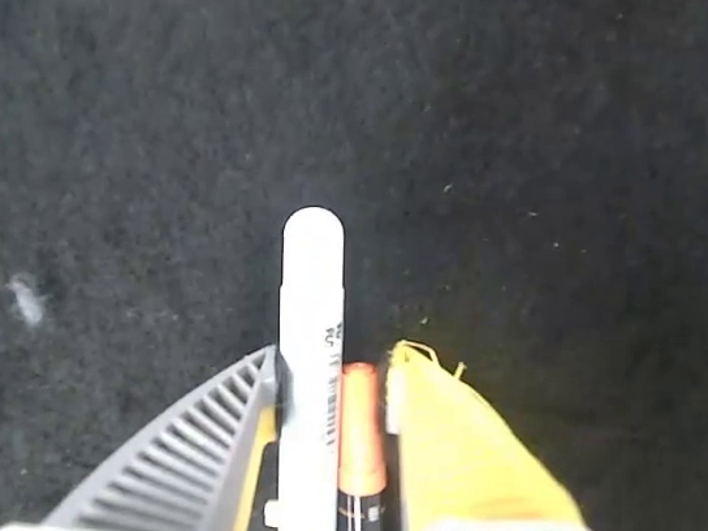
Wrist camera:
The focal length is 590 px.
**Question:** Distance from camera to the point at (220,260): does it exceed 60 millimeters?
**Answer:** Yes.

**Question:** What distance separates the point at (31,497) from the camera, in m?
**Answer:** 0.128 meters.

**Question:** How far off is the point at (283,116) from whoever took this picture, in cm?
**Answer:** 11.1 centimeters.

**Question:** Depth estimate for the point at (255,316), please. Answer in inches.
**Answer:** 4.7 inches.

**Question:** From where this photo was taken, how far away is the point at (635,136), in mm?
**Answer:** 116 millimeters.

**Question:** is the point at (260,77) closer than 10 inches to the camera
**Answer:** Yes.

